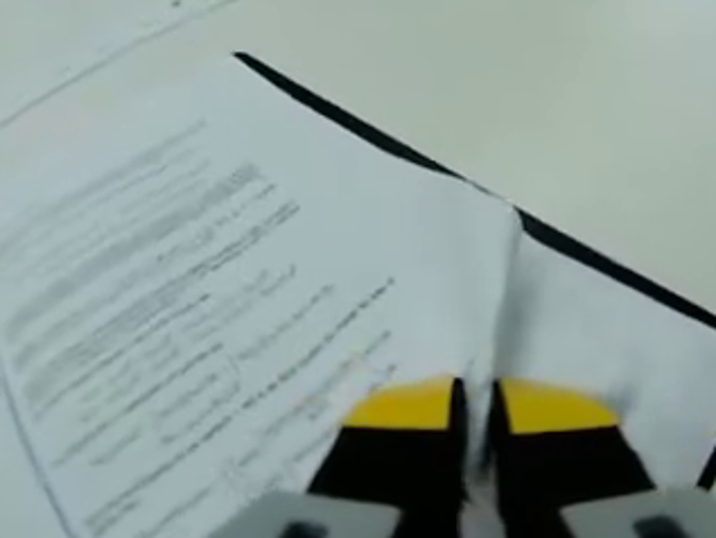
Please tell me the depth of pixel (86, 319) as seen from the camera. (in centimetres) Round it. About 16 centimetres from the camera.
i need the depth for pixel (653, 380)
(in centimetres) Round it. 12 centimetres or so.
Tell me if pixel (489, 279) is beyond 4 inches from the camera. yes
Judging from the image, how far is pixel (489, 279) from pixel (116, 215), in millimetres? Somewhere around 155 millimetres.
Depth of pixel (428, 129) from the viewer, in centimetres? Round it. Its depth is about 22 centimetres.
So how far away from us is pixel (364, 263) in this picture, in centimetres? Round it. Maybe 16 centimetres.
